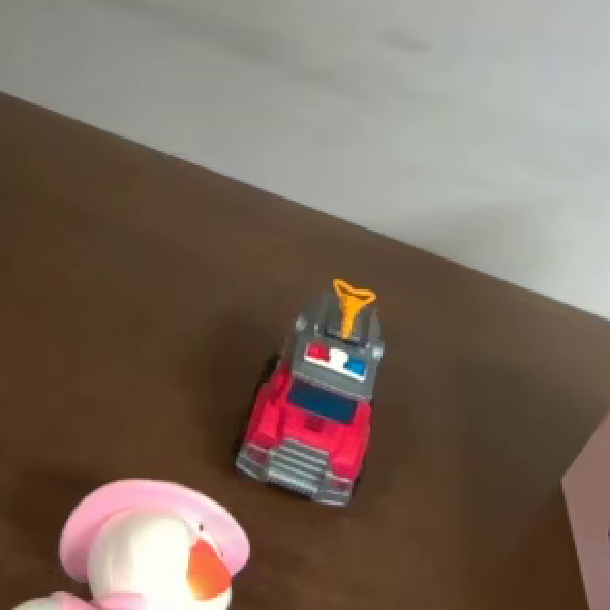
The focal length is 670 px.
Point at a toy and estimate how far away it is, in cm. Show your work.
Position in the image: (311, 418)
Edge pixels: (290, 488), (354, 289)
Size in the image = √((354 − 290)² + (488 − 289)²) = 209 px
Physical size ≈ 10.6 cm
Distance from the camera = focal length × physical size / size in the image = 670 × 10.6 / 209 = 34.0 cm
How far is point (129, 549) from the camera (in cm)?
21.9
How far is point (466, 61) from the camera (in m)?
0.56
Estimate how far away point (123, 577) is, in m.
0.21
